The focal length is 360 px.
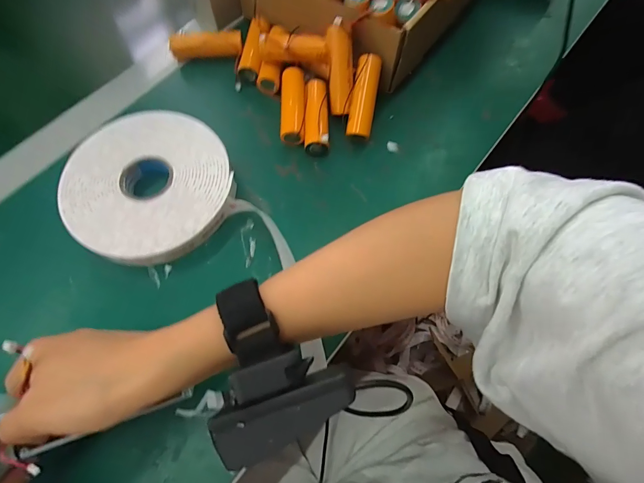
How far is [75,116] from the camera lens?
1.173 ft

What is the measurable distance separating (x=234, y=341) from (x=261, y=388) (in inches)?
1.07

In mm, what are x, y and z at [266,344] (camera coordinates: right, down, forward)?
(-28, 51, 180)

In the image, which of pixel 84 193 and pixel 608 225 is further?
pixel 84 193

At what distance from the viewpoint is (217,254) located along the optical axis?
0.963 ft

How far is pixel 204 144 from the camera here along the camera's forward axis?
12.17 inches

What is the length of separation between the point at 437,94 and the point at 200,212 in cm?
26.0

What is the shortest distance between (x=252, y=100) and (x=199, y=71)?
0.234 feet

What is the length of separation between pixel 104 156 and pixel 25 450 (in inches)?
8.46

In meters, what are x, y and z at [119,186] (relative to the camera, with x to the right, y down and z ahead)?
(-0.166, -0.045, 0.294)

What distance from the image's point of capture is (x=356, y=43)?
12.57 inches

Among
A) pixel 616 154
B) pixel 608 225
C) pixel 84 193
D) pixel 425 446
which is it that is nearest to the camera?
pixel 608 225

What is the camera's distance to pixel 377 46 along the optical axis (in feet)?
1.041

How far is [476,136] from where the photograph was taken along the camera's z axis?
34.4cm

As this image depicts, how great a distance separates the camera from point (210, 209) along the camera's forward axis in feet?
0.943

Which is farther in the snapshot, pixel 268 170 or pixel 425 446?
pixel 425 446

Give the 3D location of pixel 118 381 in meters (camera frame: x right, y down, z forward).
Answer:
(-0.098, 0.067, 0.173)

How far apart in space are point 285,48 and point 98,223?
219mm

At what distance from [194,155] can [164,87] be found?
0.379 ft

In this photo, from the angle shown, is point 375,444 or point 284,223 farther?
point 375,444

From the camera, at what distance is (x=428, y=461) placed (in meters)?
0.349

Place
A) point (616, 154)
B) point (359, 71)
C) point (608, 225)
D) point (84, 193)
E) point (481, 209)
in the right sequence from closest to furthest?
point (608, 225) < point (481, 209) < point (84, 193) < point (359, 71) < point (616, 154)

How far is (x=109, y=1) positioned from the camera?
2.040 ft
